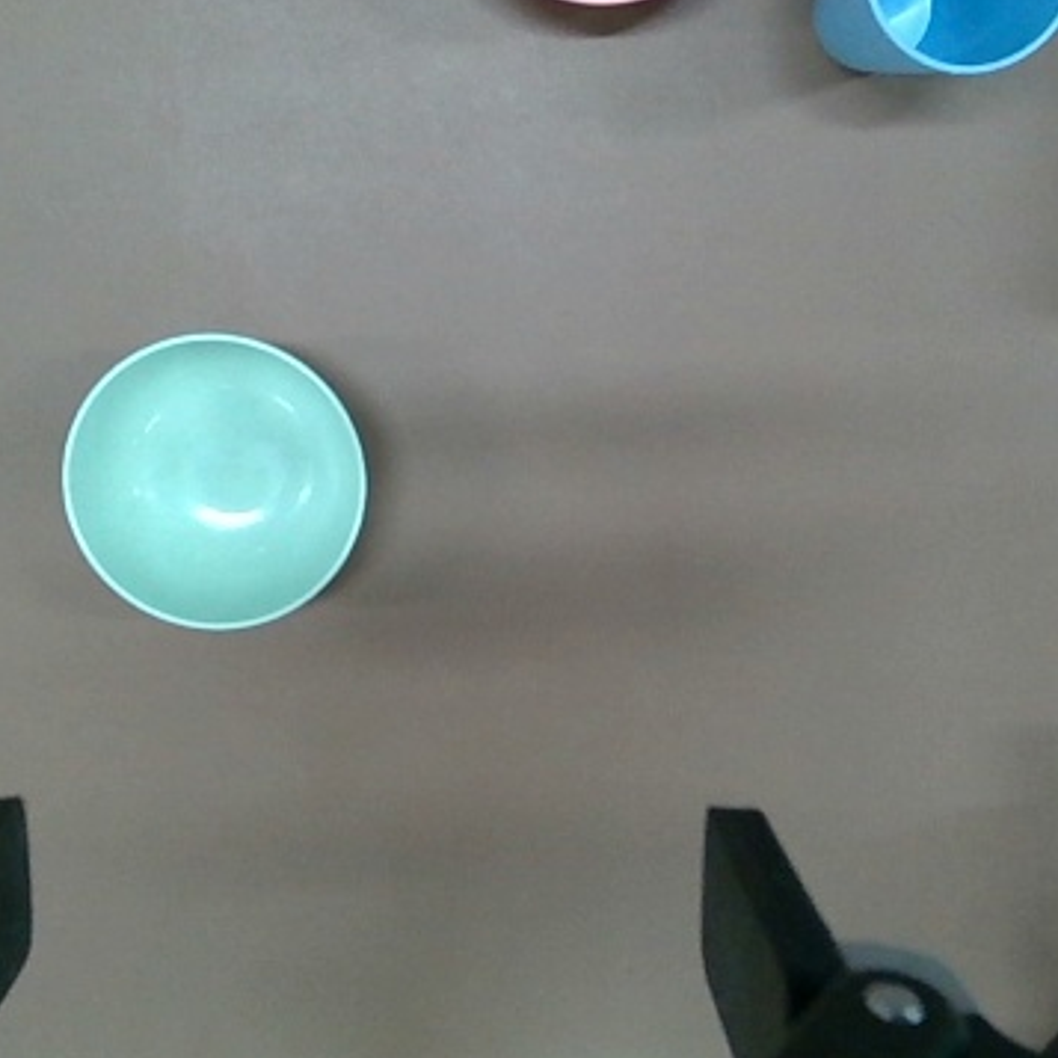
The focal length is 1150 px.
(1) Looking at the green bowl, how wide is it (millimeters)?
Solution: 135 mm
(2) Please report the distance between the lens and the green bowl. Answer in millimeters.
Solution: 554 mm
